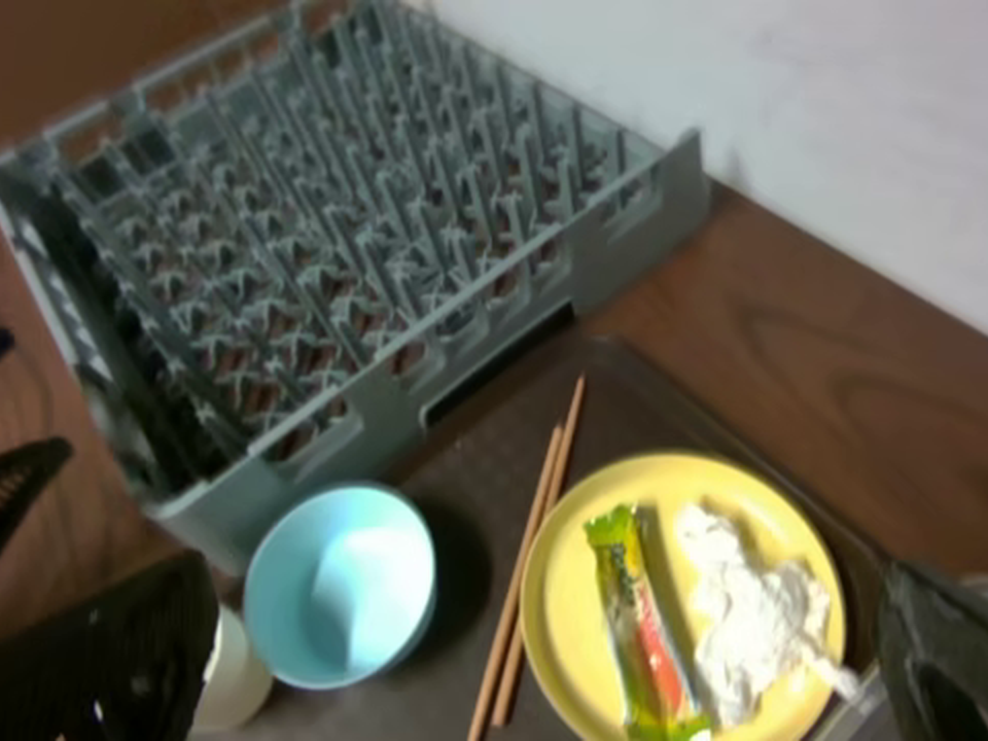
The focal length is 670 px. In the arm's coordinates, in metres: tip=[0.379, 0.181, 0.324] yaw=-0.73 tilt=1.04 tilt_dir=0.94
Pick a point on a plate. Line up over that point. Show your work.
Plate: pixel (657, 482)
Going straight down, the gripper lands: below the picture
Error right in the picture ≈ 0.028 m
Error up in the picture ≈ 0.164 m
Picture right, in the arm's axes = (cos(yaw), sin(yaw)) = (cos(-0.73), sin(-0.73)) = (0.745, -0.667)
Picture up, in the arm's axes = (-sin(yaw), cos(yaw)) = (0.667, 0.745)
Move = error right × picture right + error up × picture up = 0.028 × (0.745, -0.667) + 0.164 × (0.667, 0.745) = (0.130, 0.104) m
New position = tip + move = (0.379, 0.181) + (0.130, 0.104) = (0.509, 0.285) m
Length of the move = √(0.130² + 0.104²) = 0.166 m
Lined up before moving (within 0.02 m)? 0.166 ≥ 0.02, so no
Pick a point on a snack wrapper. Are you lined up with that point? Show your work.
Snack wrapper: pixel (661, 711)
Going straight down, the gripper lands: below the picture
Error right in the picture ≈ 0.017 m
Error up in the picture ≈ 0.029 m
Picture right, in the arm's axes = (cos(yaw), sin(yaw)) = (cos(-0.73), sin(-0.73)) = (0.745, -0.667)
Picture up, in the arm's axes = (-sin(yaw), cos(yaw)) = (0.667, 0.745)
Move = error right × picture right + error up × picture up = 0.017 × (0.745, -0.667) + 0.029 × (0.667, 0.745) = (0.032, 0.010) m
New position = tip + move = (0.379, 0.181) + (0.032, 0.010) = (0.411, 0.191) m
Length of the move = √(0.032² + 0.010²) = 0.034 m
Lined up (within 0.02 m)? 0.034 ≥ 0.02, so no
